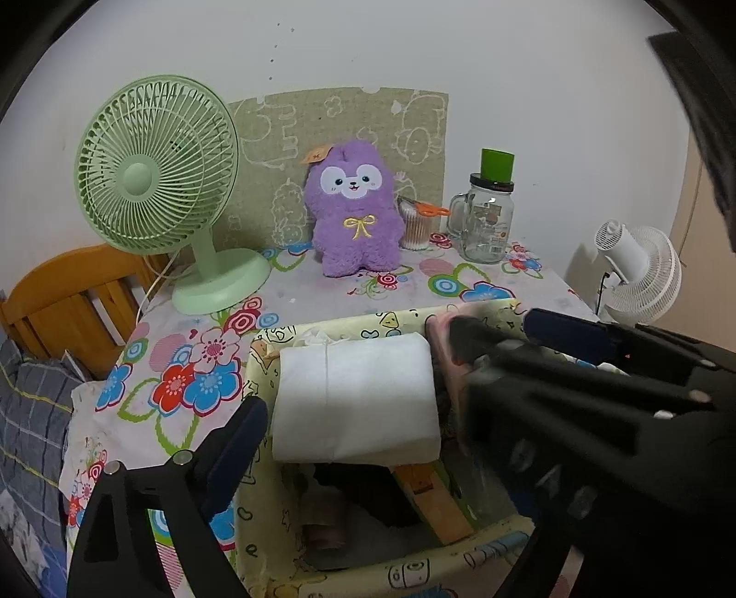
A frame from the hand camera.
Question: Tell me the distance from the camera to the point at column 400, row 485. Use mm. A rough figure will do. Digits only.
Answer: 130

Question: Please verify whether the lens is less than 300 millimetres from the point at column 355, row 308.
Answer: no

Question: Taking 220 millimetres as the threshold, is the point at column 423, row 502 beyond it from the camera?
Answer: no

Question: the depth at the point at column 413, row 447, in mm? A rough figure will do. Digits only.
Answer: 121

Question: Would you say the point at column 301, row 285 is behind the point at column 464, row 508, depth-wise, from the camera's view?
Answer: yes

